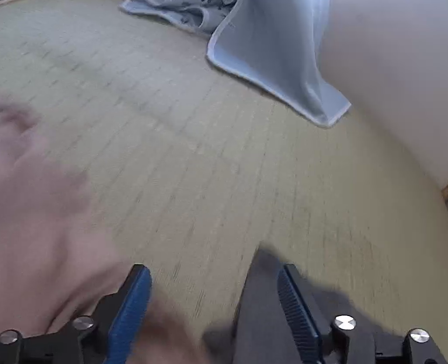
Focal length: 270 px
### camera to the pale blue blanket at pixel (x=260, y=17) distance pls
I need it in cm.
66.9 centimetres

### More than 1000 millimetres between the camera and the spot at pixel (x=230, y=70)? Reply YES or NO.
NO

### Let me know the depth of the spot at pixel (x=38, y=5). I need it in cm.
41.8 centimetres

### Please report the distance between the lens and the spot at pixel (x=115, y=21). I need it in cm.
49.7 centimetres

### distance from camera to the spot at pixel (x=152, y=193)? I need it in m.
0.294 metres

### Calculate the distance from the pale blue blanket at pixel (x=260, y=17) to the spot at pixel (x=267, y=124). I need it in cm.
40.5 centimetres

